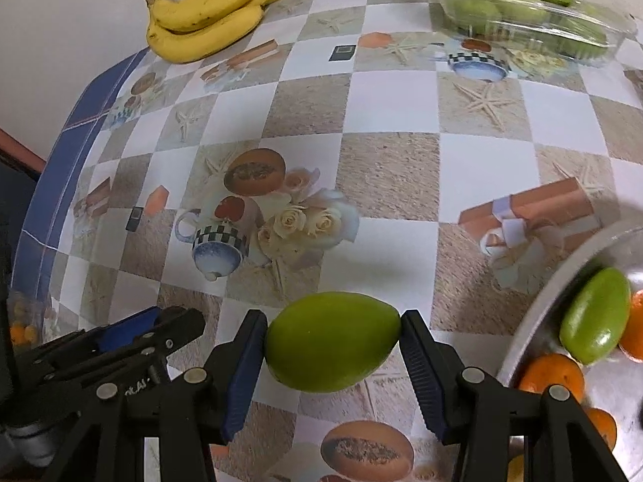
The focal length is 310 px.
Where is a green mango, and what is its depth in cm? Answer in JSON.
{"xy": [332, 341], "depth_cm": 10.0}
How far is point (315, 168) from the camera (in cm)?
20.2
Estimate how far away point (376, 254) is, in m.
0.173
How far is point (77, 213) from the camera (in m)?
0.292
